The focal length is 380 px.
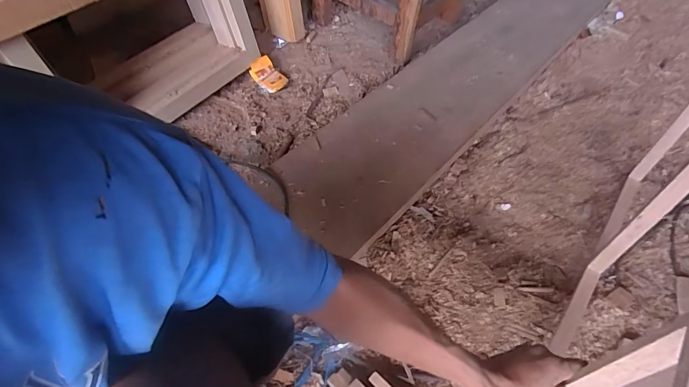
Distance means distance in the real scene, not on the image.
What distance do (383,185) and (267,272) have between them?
52.7 centimetres

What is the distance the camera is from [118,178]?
17.0 centimetres

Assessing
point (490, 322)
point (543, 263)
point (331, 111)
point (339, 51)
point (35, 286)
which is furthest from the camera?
point (339, 51)

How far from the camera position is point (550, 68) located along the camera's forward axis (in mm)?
1071

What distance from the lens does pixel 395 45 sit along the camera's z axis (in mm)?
1069

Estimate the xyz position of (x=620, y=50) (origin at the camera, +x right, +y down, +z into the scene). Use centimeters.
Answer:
(83.4, -43.4, 114.8)

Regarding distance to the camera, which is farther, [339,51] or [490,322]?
[339,51]

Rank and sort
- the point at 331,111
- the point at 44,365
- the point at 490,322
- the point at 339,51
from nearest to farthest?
the point at 44,365 < the point at 490,322 < the point at 331,111 < the point at 339,51

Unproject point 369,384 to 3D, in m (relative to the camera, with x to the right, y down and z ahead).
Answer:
(0.038, 0.289, 0.575)

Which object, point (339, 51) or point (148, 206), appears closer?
point (148, 206)

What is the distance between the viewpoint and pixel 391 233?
748mm

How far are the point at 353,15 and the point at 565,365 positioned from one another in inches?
44.25

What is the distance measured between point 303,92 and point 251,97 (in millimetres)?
136

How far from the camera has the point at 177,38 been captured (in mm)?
1013

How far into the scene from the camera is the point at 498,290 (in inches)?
27.51

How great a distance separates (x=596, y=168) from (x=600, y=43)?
519 mm

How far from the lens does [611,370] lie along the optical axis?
36.6 centimetres

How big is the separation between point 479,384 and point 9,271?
414 mm

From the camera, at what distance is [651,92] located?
104.6 cm

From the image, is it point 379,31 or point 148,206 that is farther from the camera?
point 379,31

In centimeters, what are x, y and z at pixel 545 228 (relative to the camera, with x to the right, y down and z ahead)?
(42.0, 7.2, 79.4)

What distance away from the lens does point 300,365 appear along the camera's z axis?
60.3 centimetres

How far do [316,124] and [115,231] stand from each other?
2.629ft
